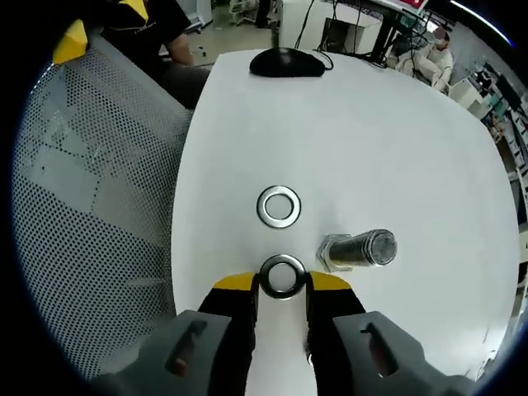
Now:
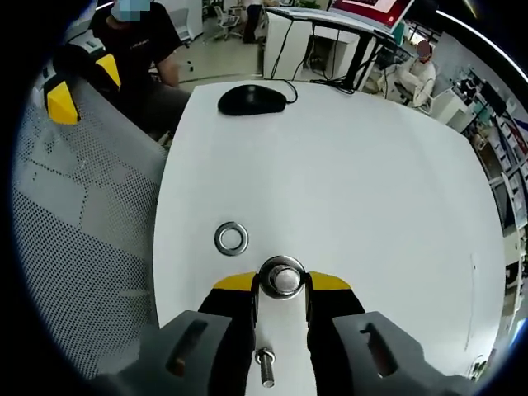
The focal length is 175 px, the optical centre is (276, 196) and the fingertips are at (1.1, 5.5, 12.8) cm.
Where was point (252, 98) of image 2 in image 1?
[288, 59]
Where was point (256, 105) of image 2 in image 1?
[291, 67]
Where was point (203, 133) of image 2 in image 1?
[234, 92]
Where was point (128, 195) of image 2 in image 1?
[145, 173]
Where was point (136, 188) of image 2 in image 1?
[153, 163]
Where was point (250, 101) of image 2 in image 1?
[286, 62]
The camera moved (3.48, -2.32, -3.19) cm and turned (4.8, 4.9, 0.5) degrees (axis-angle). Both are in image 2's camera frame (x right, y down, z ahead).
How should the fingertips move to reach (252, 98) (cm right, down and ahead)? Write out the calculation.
Match in image 1: (288, 59)
Lens distortion: too large to triangulate
Depth by eye ≈ 24.2 cm
Right of the camera ≈ -3.7 cm
Down from the camera ≈ -15.3 cm
From the fingertips = (right, down, depth) - fingertips = (-3.7, -15.3, 24.2) - (1.1, 5.5, 12.8) = (-4.8, -20.8, 11.4) cm
Between the fingers? no
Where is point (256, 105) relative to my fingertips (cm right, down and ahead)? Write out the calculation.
Match in image 1: (291, 67)
Lens distortion: too large to triangulate
Depth by eye ≈ 24.4 cm
Right of the camera ≈ -3.1 cm
Down from the camera ≈ -14.1 cm
From the fingertips = (right, down, depth) - fingertips = (-3.1, -14.1, 24.4) - (1.1, 5.5, 12.8) = (-4.2, -19.6, 11.6) cm
Between the fingers? no
